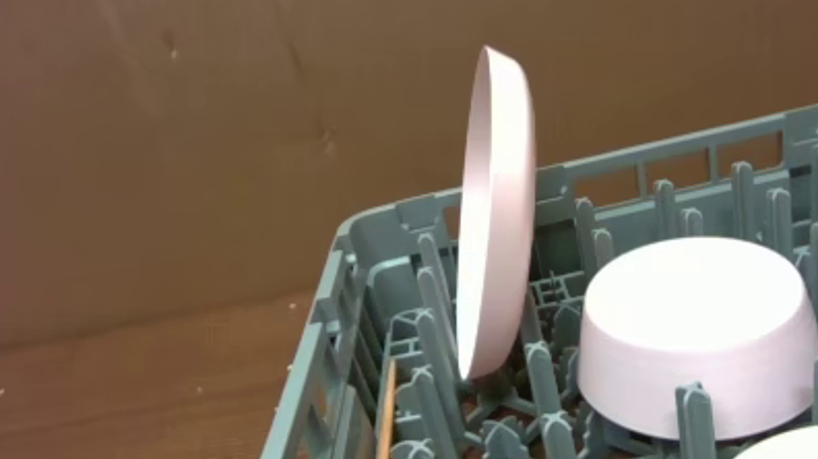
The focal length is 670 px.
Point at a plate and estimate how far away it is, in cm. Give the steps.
Position in the image: (496, 209)
Edge pixels: (482, 374), (511, 59)
Size in pixels = √((511 - 482)² + (374 - 59)²) = 316 px
Actual size ≈ 14.8 cm
Distance from the camera = focal length × actual size / size in pixels = 670 × 14.8 / 316 = 31.4 cm
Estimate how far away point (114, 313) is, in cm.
67.7
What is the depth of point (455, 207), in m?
0.487
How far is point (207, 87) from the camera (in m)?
0.575
